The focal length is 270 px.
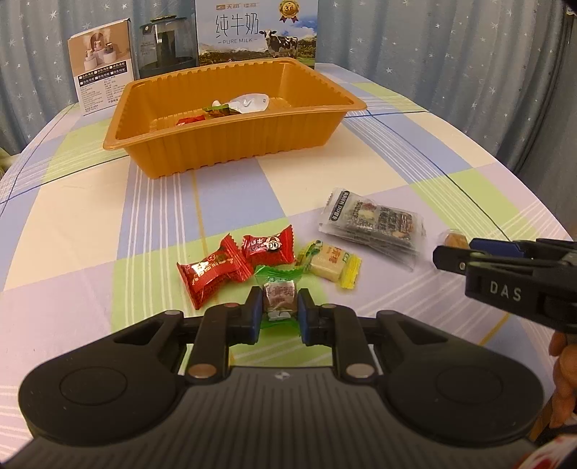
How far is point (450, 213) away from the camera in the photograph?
0.790ft

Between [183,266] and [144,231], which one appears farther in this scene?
[144,231]

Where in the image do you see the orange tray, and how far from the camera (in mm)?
[230, 144], 258 mm

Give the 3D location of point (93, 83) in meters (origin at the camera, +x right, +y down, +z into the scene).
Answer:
(-0.386, -0.298, 0.391)

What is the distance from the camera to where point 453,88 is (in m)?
0.816

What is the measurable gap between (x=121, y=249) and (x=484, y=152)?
0.529 metres

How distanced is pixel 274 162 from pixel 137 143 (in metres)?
0.144

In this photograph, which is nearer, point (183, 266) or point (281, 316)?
point (281, 316)

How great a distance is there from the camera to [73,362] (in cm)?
5.0

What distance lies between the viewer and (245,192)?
0.819 ft

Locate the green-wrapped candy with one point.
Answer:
(278, 297)

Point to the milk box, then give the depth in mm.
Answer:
(257, 30), 461 mm

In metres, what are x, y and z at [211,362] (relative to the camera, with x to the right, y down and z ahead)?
(-0.019, 0.035, 0.064)

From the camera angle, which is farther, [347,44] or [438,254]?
[347,44]

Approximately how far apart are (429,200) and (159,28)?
54.9 cm

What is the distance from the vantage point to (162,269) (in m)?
0.186

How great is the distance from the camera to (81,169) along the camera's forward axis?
11.03 inches

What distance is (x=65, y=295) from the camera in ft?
0.526

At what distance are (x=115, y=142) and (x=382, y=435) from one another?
10.17 inches

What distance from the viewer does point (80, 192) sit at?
24.6 cm
